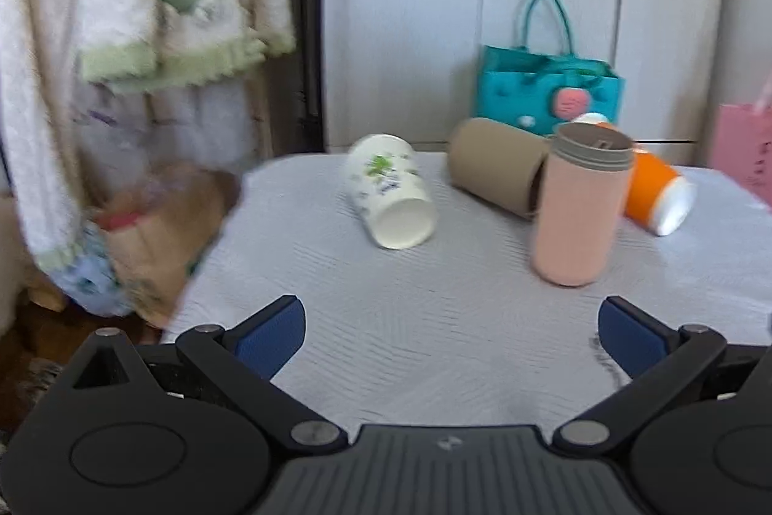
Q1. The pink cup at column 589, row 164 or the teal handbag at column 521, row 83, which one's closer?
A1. the pink cup

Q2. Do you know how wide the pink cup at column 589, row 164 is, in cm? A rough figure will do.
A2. 6 centimetres

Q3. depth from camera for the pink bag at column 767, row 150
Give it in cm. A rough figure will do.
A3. 86 centimetres

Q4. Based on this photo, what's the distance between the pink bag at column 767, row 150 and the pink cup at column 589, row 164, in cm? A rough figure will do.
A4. 86 centimetres

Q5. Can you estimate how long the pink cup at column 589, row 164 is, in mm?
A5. 121 millimetres

